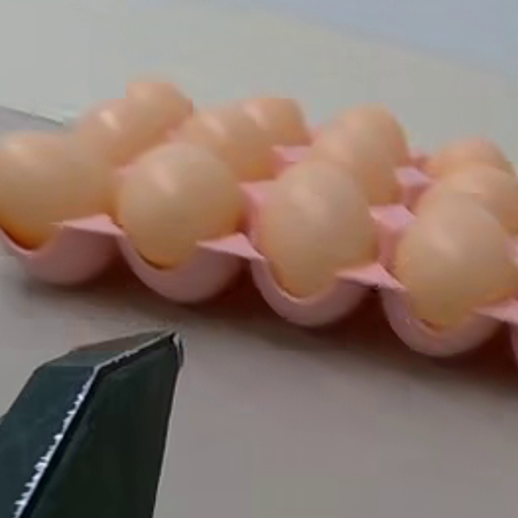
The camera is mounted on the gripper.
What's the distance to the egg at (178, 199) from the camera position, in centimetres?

25.8cm

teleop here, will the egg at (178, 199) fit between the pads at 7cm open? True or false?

true

